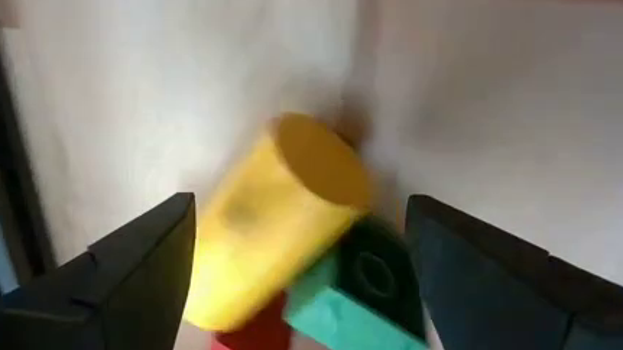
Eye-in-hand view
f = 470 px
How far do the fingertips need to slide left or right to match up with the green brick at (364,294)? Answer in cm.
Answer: Right 1.5 centimeters.
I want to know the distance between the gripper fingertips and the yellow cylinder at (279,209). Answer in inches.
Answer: 0.4 inches.
